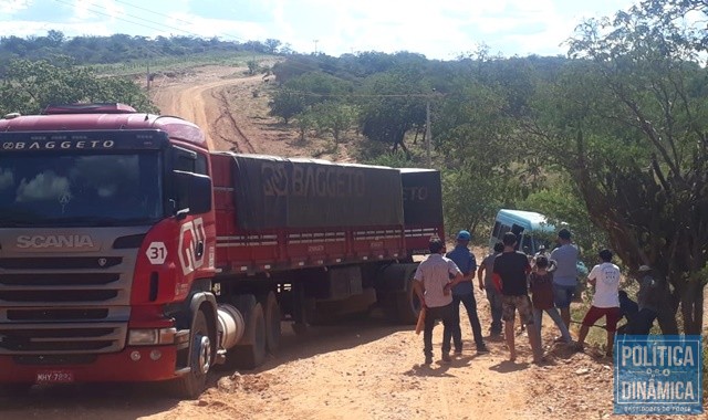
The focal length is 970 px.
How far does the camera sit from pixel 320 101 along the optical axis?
7325 cm

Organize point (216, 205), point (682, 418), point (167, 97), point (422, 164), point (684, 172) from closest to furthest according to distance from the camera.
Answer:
point (682, 418) < point (216, 205) < point (684, 172) < point (422, 164) < point (167, 97)

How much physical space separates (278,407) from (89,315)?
7.02 feet

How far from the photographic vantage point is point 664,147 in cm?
1573

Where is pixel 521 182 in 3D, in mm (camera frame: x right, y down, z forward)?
(3105, -502, 17938)

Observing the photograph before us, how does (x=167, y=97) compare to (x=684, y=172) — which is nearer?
(x=684, y=172)

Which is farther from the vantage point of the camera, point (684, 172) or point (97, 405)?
point (684, 172)

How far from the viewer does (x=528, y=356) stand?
13164mm

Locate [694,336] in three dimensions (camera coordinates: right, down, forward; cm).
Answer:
(467, 174, 1328)

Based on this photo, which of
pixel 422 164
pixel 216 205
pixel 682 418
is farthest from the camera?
pixel 422 164

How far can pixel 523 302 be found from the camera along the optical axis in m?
12.6

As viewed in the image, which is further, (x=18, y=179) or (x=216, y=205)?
(x=216, y=205)

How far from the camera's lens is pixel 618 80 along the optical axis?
627 inches

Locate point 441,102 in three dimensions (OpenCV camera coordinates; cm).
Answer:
(507, -622, 5584)

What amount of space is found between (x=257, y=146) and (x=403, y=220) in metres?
37.3

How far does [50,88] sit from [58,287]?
4328 centimetres

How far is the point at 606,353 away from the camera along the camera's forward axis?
12797mm

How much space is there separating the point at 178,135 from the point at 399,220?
9.37 metres

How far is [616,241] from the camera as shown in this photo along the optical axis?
1476 cm

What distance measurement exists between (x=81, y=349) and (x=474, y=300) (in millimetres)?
6320

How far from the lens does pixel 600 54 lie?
1620cm

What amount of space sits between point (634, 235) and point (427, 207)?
6.37 metres

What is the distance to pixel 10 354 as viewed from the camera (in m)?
9.26
